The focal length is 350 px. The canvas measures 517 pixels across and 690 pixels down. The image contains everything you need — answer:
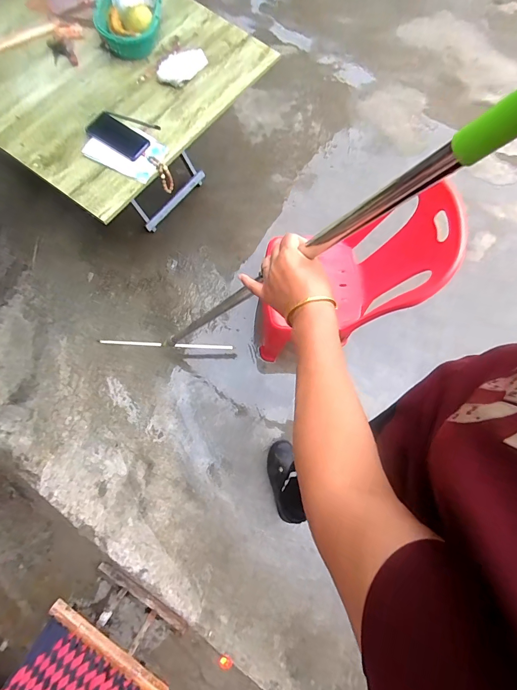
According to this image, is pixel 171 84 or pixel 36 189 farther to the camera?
pixel 36 189

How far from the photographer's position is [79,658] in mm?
801

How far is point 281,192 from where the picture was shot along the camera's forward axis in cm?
163.6

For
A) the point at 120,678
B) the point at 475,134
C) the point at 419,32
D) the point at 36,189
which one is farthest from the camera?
the point at 419,32

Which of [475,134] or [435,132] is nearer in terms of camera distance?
[475,134]

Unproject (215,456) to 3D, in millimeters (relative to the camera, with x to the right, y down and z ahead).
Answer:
(-156, 404, 1255)

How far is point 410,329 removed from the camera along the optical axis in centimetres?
143.0

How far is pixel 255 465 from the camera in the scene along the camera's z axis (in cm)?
125.5

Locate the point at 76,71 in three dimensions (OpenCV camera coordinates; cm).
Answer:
(-53.2, -80.2, 101.9)

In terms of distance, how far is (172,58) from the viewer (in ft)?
3.464

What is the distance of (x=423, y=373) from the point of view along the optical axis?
1337 mm

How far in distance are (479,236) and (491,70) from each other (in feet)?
4.048

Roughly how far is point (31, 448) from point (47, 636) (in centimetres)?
53.9

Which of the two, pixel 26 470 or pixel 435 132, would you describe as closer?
pixel 26 470

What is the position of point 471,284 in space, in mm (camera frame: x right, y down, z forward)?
(972, -278, 1587)

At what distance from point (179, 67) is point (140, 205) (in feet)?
1.685

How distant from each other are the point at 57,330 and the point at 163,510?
770 mm

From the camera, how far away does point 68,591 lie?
109.1 centimetres

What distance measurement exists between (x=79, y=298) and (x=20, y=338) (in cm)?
25.2

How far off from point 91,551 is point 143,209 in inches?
49.66

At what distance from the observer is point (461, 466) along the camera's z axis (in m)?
0.198

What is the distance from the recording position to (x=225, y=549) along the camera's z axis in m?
1.161

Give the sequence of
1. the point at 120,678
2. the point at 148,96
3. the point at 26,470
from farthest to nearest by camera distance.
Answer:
the point at 26,470 → the point at 148,96 → the point at 120,678
